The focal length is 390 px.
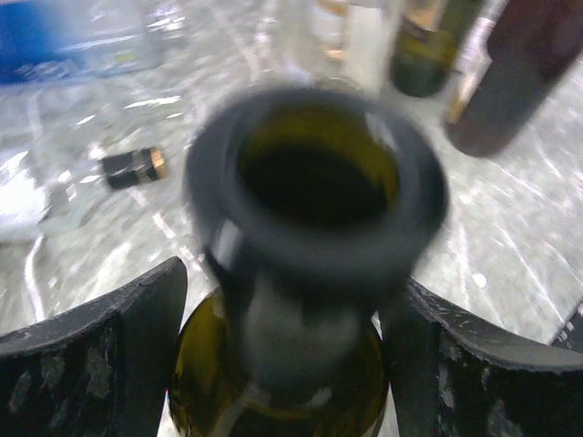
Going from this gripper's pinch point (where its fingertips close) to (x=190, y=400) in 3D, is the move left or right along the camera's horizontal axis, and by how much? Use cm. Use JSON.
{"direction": "left", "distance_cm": 2.6}

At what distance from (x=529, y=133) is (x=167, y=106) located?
0.39 m

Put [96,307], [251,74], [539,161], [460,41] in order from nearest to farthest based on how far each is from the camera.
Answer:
[96,307]
[460,41]
[539,161]
[251,74]

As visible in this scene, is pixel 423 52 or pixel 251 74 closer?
pixel 423 52

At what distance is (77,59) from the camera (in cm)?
40.5

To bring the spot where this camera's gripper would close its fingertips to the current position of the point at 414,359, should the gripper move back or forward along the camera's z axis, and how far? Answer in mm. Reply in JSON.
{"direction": "back", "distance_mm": 51}

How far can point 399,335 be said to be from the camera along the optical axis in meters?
0.11

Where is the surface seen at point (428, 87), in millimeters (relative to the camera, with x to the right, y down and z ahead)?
(149, -142, 422)

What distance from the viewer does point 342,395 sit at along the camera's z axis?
4.40 inches

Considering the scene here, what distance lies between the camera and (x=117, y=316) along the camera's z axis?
3.49 inches

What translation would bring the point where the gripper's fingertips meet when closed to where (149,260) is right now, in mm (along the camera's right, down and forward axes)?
(-122, 19, 199)

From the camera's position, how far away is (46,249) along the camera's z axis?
1.156 ft

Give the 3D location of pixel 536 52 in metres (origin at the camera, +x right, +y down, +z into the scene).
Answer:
(0.180, -0.122, 0.284)

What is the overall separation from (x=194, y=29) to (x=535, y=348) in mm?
511

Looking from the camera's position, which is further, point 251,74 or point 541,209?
point 251,74

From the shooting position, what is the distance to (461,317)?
90 mm

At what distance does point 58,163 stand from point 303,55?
291mm

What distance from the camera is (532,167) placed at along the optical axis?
15.47 inches

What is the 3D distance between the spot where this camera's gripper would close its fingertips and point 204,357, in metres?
0.05

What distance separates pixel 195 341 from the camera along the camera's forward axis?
12.1 centimetres

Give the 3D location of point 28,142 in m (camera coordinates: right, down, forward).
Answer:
(-0.267, -0.077, 0.402)

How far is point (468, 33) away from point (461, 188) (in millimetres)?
145

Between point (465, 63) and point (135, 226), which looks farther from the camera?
point (465, 63)

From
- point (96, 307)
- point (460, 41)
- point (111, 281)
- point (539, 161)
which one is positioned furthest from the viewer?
point (539, 161)

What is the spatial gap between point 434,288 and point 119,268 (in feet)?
0.90

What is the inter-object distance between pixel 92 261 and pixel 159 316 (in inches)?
10.75

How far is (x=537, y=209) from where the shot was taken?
0.37 metres
